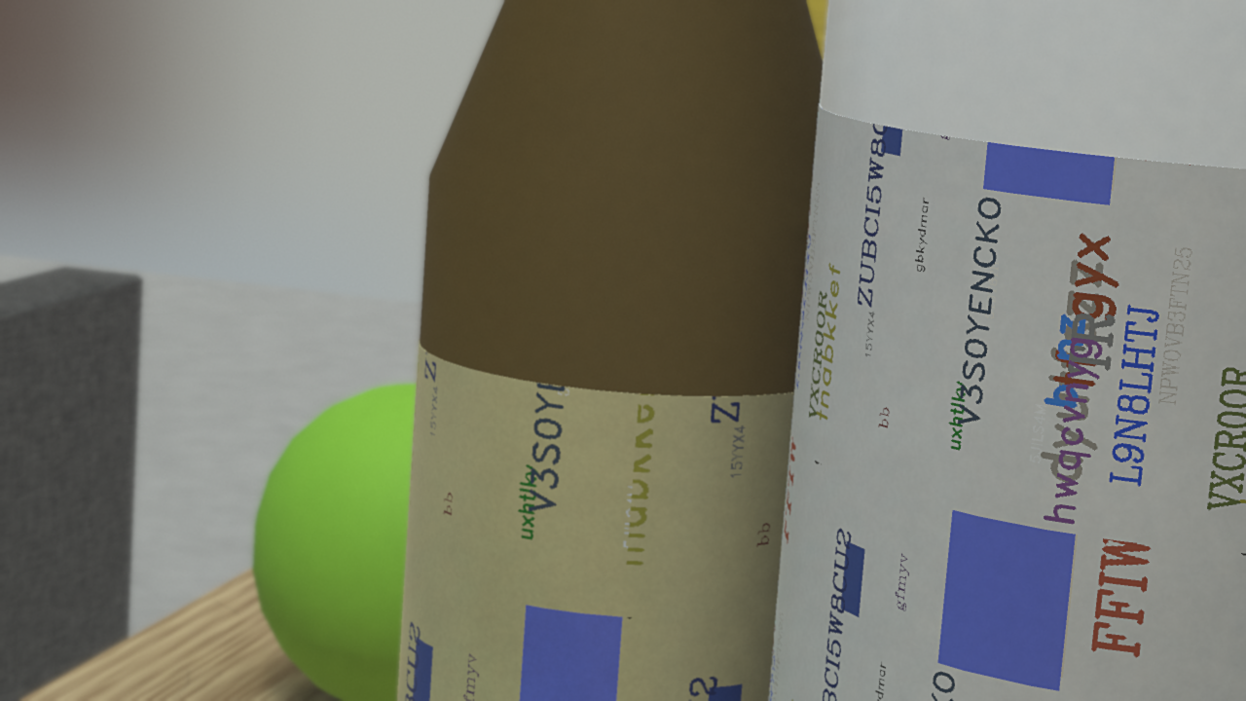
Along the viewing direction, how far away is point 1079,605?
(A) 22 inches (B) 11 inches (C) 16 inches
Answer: B
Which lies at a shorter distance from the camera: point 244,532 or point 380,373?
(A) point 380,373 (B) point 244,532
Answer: B
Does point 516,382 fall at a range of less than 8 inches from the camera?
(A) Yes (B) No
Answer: B
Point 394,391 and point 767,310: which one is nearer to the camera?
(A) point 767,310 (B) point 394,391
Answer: A
